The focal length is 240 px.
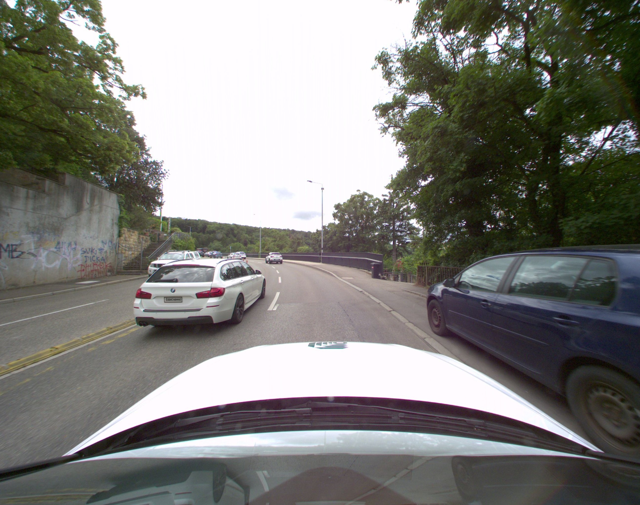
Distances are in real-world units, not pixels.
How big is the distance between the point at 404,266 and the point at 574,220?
57.9 ft

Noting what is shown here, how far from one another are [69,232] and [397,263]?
23.2 m

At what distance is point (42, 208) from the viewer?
1099 cm

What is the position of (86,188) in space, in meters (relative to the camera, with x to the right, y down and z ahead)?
(-13.24, -3.47, 13.33)

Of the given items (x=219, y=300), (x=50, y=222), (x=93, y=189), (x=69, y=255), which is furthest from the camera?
(x=93, y=189)

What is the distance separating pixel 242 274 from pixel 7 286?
11263 mm

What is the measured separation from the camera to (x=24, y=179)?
11858mm

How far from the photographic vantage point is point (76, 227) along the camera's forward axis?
1266 cm

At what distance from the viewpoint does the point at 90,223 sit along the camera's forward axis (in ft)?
44.6

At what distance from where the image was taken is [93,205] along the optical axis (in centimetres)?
1370

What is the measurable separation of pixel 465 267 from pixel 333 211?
26.7 m

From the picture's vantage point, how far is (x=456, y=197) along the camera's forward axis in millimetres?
6631

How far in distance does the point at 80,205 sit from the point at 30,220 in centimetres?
274

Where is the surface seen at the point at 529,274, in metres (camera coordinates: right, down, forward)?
(2.28, 0.26, 2.67)

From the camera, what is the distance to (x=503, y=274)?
2.73m

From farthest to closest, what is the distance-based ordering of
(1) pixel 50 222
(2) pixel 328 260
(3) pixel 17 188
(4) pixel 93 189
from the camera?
(2) pixel 328 260 → (4) pixel 93 189 → (1) pixel 50 222 → (3) pixel 17 188

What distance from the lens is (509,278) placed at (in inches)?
104

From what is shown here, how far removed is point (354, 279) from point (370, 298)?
18.5 ft

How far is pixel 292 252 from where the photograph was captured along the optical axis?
49.1 metres

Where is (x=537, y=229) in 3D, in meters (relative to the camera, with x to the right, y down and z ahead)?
(5.18, -0.53, 5.83)

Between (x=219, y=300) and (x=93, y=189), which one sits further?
(x=93, y=189)

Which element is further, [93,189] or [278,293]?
[93,189]
